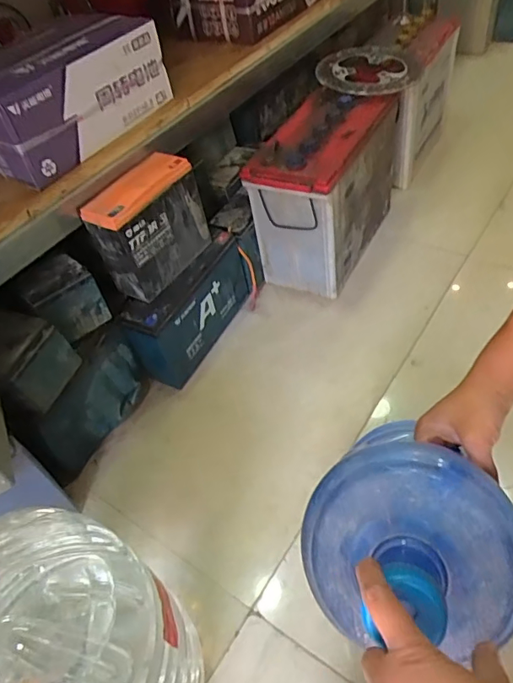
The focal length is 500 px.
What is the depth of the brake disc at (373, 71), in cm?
103.6
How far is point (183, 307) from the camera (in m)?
0.890
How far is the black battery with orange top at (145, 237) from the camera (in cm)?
82.3
